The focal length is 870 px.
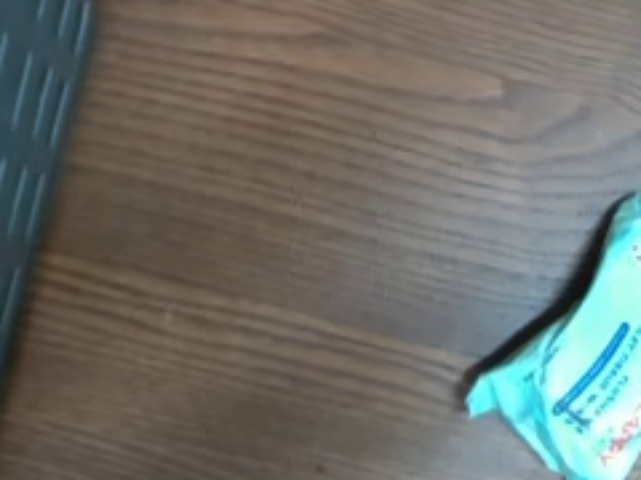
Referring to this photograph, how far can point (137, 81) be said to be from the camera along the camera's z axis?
0.397 m

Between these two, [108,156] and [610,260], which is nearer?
[610,260]

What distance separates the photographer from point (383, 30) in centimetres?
38.8

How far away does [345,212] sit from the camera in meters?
0.384

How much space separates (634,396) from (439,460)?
0.090m

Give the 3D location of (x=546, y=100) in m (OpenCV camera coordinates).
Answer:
(0.101, -0.063, 0.379)

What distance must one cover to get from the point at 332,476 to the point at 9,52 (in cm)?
20.9

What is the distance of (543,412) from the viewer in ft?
1.122

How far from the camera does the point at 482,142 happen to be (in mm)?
380

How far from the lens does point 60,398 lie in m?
0.393

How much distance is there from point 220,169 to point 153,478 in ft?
0.449

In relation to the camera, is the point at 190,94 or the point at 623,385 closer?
the point at 623,385

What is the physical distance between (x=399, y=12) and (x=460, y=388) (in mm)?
169

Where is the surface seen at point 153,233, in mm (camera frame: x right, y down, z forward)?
(-70, -3, 393)

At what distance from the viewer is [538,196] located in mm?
376

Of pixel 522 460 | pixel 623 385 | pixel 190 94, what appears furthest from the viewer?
pixel 190 94

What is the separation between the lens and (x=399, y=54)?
38.7 cm

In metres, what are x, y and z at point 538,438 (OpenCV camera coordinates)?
(0.091, 0.083, 0.352)

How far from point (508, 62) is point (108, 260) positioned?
7.68 inches

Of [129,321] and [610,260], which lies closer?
[610,260]

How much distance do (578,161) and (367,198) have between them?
0.095m

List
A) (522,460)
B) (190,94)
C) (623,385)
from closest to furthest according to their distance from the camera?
(623,385) < (522,460) < (190,94)

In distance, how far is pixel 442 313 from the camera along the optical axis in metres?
0.377
